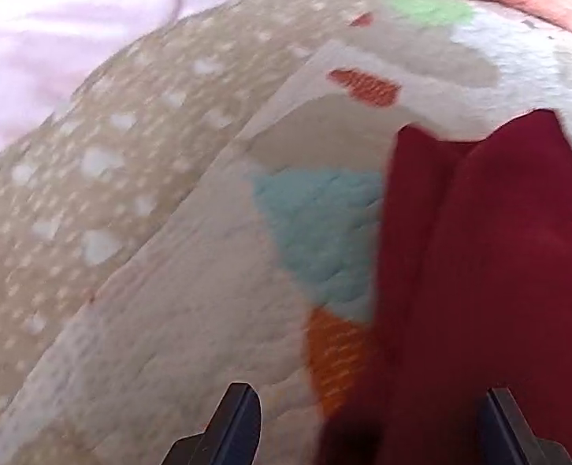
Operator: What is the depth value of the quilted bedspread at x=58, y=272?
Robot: 16.1 cm
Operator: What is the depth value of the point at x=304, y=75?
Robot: 27.9 cm
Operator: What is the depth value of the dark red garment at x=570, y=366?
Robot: 13.0 cm
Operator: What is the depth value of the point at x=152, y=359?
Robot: 14.6 cm
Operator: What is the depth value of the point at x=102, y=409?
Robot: 13.2 cm
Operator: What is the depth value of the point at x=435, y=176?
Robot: 19.6 cm
